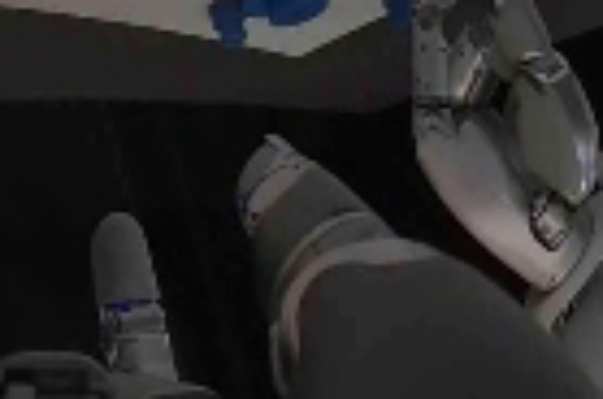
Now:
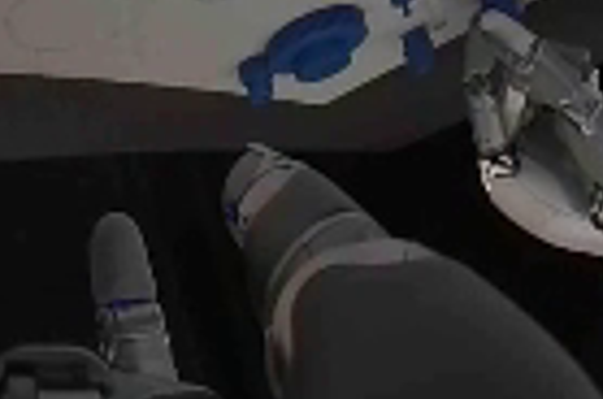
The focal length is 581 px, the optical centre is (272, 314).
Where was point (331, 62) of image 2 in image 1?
[307, 8]
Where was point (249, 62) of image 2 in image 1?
[221, 3]
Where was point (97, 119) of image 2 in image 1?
[60, 58]
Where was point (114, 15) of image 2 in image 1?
out of view
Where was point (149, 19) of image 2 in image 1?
out of view
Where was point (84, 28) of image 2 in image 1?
out of view
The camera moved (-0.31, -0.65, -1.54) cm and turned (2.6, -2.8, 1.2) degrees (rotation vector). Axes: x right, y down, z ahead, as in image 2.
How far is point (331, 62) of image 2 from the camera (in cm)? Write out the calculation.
Same point in image 1: (307, 8)
Lens distortion: too large to triangulate
Estimated depth ≈ 33.6 cm
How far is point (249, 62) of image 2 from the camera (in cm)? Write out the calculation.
Same point in image 1: (221, 3)
Lens distortion: too large to triangulate
Estimated depth ≈ 33.3 cm
